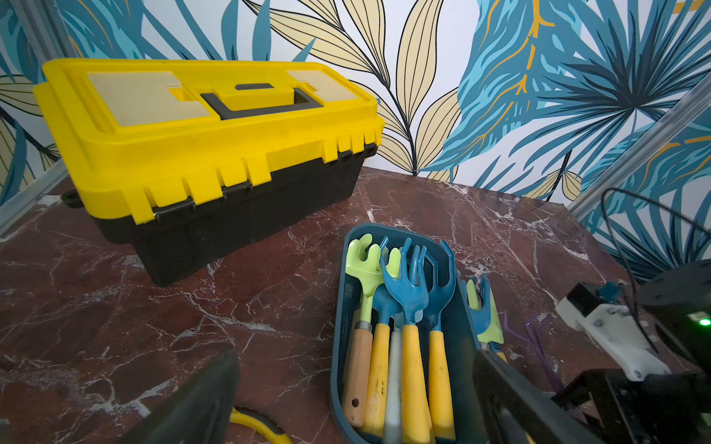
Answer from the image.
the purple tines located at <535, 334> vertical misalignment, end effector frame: down: 0.243 metres
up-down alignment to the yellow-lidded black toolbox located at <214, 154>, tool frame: up: 0.036 metres
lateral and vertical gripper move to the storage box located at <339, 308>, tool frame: left: 0.017 metres and down: 0.108 metres
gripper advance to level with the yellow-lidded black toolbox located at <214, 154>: 0.167 metres
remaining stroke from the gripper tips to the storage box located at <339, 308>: 0.134 metres
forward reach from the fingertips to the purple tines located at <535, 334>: 0.215 metres
